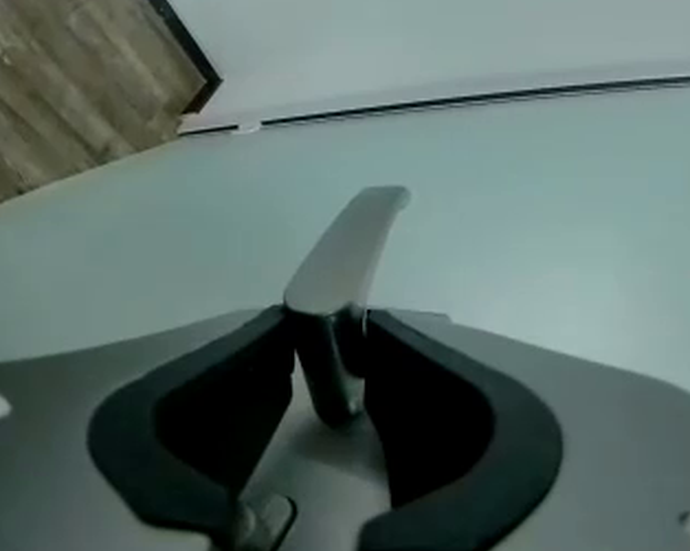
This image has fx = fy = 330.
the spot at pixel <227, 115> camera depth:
36.7 in
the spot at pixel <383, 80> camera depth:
29.1 in
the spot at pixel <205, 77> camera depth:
39.1 in
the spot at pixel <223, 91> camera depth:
38.9 in
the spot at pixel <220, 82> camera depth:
39.8 in
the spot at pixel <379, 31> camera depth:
28.0 in
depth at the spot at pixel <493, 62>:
24.9 in
